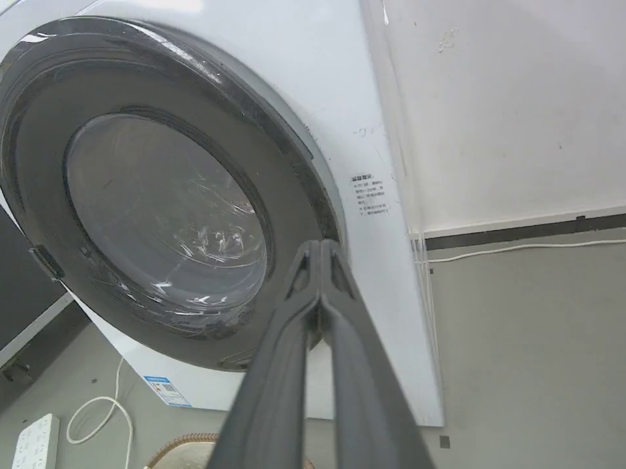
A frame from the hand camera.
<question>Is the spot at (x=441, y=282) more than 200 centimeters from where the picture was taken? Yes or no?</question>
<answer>no</answer>
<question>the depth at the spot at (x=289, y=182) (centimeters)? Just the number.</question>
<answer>29.5</answer>
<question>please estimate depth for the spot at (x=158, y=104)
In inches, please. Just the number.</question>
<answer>11.9</answer>
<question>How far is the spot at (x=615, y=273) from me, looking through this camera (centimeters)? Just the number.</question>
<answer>69.9</answer>
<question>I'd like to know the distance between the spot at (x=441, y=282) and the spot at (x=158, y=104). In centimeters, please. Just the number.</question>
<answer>78.2</answer>
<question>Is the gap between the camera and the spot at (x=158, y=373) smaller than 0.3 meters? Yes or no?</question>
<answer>no</answer>
